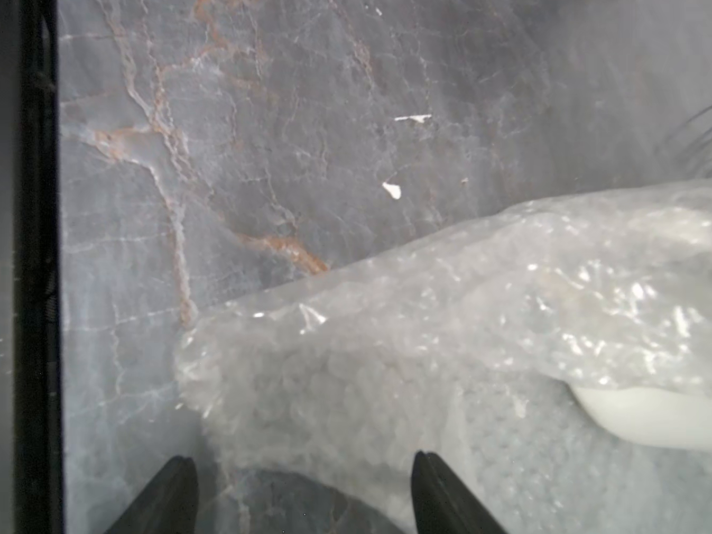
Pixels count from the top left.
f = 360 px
Question: distance from camera to the surface at x=312, y=18? No need to be exact. Spell it out.
Answer: One hundred seventy-four millimetres.

Question: Range to the surface at x=532, y=156? No need to be exact. Spell it out.
Answer: Two hundred thirty-nine millimetres.

Question: Please identify which of the surface at x=205, y=150 and the surface at x=470, y=393 is nearest the camera.
Answer: The surface at x=205, y=150.

